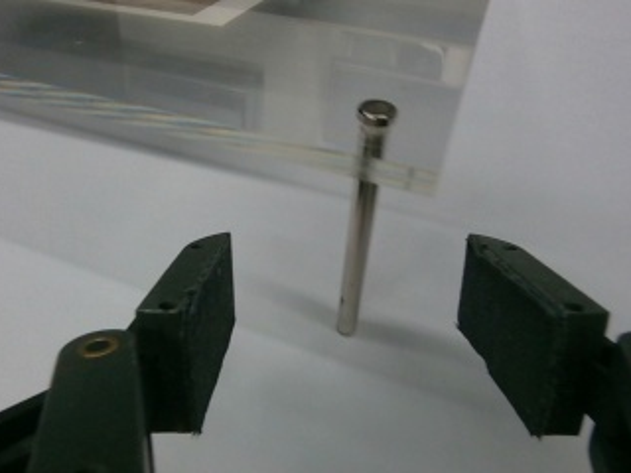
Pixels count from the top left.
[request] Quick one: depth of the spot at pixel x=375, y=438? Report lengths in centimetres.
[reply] around 11.1 cm
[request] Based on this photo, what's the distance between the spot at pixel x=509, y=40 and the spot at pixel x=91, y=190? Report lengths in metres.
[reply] around 0.199 m
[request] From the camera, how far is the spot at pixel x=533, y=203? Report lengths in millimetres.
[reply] around 151 mm
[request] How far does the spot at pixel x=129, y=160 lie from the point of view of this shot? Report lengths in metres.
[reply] around 0.172 m
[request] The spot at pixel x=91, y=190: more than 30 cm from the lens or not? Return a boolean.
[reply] false
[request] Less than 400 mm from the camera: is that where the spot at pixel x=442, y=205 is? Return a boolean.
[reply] true
